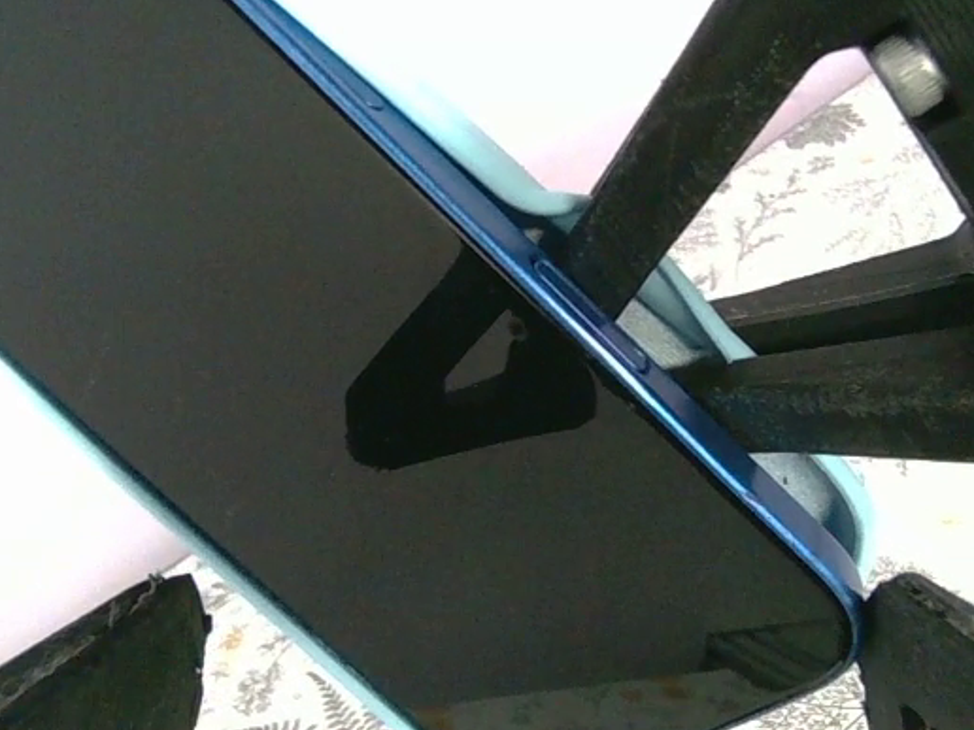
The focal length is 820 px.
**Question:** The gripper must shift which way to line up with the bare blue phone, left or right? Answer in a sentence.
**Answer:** With respect to the fingers, the bare blue phone is located on the left.

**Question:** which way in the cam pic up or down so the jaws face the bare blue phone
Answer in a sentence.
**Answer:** Pointing the TCP at the bare blue phone means moving it in the image up.

